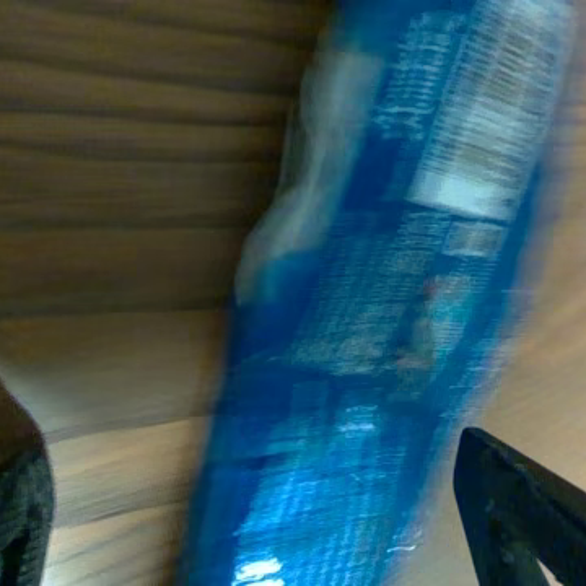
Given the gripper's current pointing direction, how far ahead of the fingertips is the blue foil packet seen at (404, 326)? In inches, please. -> 0.9
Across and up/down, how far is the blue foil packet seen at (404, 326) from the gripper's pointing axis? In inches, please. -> right by 1.3 / up by 0.8
